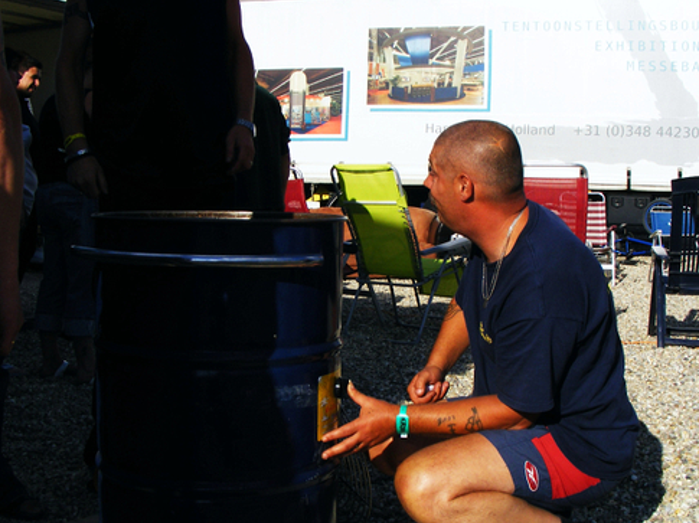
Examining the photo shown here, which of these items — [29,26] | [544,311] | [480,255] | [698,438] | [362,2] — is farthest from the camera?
[362,2]

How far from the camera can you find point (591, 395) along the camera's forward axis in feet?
6.58

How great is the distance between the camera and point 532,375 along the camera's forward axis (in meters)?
1.89

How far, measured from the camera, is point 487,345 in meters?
2.18

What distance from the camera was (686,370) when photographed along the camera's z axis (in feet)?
16.5

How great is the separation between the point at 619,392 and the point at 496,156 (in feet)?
2.38

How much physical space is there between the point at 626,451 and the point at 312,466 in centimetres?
85

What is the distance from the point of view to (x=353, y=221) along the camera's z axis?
598 cm

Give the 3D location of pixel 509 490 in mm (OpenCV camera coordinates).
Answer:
(419, 600, 1955)

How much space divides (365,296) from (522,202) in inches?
231

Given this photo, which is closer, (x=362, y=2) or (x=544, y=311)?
(x=544, y=311)

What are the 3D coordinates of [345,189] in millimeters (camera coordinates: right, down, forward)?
(-32, -580, 6146)

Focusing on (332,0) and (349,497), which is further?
(332,0)

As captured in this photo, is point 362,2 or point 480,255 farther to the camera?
point 362,2

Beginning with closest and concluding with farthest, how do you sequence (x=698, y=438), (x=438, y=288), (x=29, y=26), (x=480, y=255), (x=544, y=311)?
(x=544, y=311) < (x=480, y=255) < (x=698, y=438) < (x=438, y=288) < (x=29, y=26)

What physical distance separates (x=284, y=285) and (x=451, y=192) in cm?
60

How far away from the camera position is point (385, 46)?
37.1 ft

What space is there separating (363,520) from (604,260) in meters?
9.12

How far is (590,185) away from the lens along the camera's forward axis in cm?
1103

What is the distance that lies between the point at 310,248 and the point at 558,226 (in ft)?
2.41

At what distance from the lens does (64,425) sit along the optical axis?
11.7 ft

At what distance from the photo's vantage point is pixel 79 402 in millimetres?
3924

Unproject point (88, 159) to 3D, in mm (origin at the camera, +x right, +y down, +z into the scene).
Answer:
(-794, -311, 2353)
